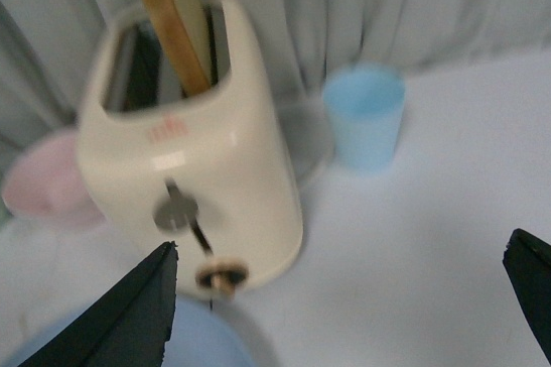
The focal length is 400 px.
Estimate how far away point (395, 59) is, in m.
0.460
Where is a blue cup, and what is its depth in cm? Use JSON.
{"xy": [364, 96], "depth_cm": 43.8}
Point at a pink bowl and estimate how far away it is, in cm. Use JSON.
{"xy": [43, 187], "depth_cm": 44.4}
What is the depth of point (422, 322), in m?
0.323
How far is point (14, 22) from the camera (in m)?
0.368
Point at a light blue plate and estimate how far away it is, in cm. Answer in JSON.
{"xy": [207, 358], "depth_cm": 31.3}
